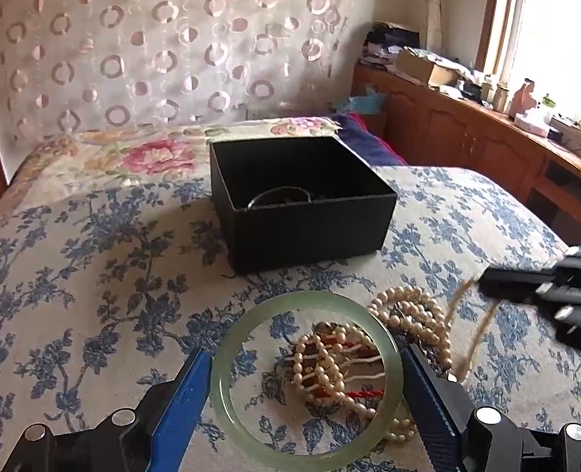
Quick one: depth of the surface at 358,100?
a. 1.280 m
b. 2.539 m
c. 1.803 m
c
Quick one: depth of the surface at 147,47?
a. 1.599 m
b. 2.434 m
a
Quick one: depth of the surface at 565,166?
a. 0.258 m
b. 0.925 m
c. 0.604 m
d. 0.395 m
b
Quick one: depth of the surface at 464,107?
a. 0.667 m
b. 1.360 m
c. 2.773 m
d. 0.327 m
b
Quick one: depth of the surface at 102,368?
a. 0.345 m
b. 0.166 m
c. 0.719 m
b
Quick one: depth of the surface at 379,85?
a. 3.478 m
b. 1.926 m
b
